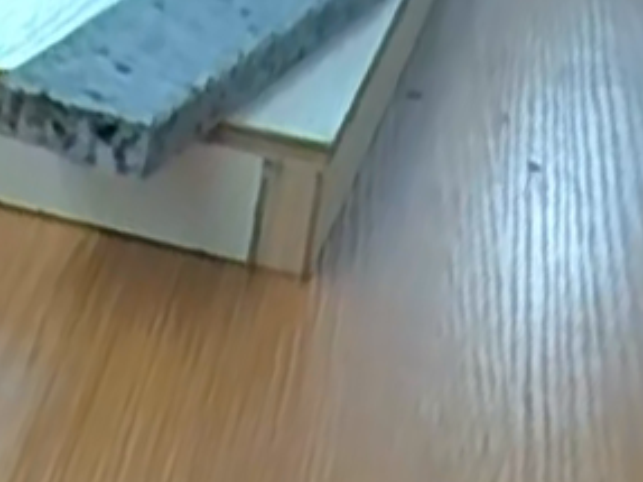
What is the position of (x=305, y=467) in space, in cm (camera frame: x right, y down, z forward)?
(-0.4, 5.3, 34.6)

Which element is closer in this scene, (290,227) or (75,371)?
(75,371)

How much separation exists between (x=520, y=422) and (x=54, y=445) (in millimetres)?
112

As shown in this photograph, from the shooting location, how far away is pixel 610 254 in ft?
1.433

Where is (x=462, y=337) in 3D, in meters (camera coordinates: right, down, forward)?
(0.037, 0.025, 0.391)

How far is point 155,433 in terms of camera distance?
34.8 centimetres

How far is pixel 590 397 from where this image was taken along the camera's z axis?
0.369m

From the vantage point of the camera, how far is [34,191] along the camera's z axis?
40.8 centimetres

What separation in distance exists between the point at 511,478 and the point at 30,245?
0.152m

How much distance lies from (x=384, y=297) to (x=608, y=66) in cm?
17.7

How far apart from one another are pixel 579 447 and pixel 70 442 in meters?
0.120

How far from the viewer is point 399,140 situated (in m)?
0.485

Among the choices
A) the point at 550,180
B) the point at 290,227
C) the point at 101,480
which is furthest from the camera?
the point at 550,180

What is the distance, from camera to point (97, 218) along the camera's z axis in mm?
410

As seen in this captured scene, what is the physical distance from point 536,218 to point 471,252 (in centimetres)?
4.0

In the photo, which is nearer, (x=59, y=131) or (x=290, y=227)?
(x=59, y=131)

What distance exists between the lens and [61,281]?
40.7 centimetres

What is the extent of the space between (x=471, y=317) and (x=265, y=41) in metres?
0.092

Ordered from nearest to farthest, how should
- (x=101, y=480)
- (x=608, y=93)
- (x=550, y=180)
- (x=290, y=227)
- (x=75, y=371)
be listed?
(x=101, y=480) → (x=75, y=371) → (x=290, y=227) → (x=550, y=180) → (x=608, y=93)

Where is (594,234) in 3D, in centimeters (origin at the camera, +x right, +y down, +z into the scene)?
(7.9, -0.2, 44.0)

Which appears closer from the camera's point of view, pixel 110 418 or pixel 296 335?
pixel 110 418

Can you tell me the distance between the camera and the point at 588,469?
35.0 centimetres

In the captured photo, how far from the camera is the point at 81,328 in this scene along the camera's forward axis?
0.379 metres
